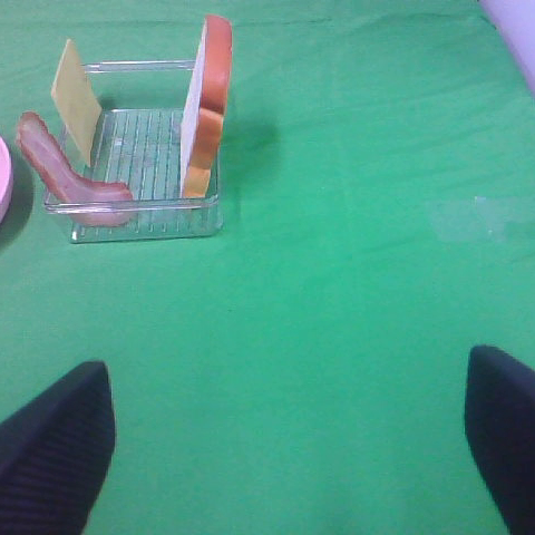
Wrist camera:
- Is the pointing axis of your fingers within 1 inch of the bread slice seen at (205, 106)?
- no
- So how far away from us is the bread slice seen at (205, 106) in this picture? [inches]
- 15.8 inches
